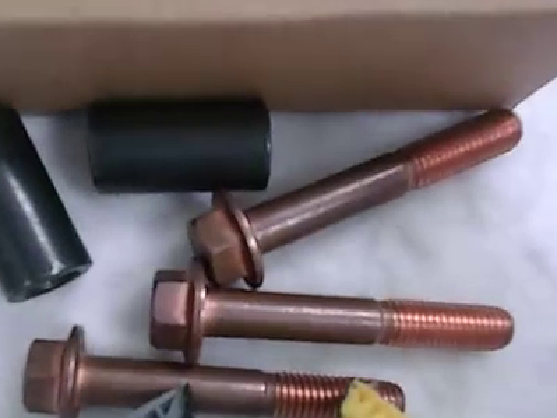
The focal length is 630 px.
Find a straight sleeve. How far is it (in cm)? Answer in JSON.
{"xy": [182, 143], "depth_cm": 16.0}
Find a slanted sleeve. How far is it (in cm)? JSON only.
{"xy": [9, 204], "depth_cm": 15.7}
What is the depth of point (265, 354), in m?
0.174
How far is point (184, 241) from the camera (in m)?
0.186
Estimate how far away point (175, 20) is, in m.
0.127
